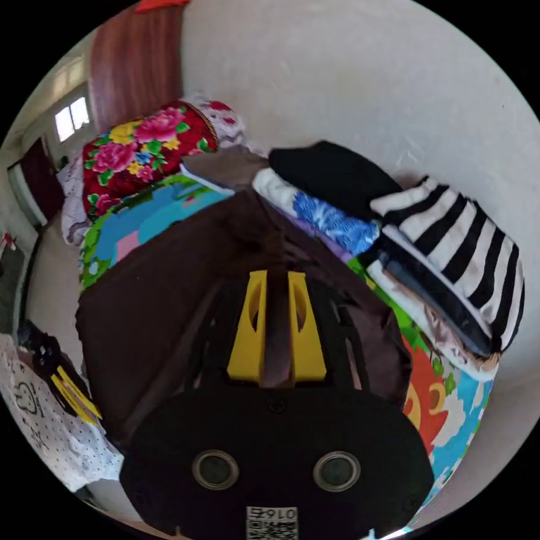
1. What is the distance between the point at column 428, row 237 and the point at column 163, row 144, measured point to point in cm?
119.3 cm
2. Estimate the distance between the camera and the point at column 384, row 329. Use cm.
30.3 cm
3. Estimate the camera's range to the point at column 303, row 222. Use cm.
49.3 cm
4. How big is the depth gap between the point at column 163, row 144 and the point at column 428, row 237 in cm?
43.6 cm
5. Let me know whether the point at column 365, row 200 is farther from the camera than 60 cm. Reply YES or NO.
NO
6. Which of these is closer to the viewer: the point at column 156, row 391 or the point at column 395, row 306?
the point at column 156, row 391
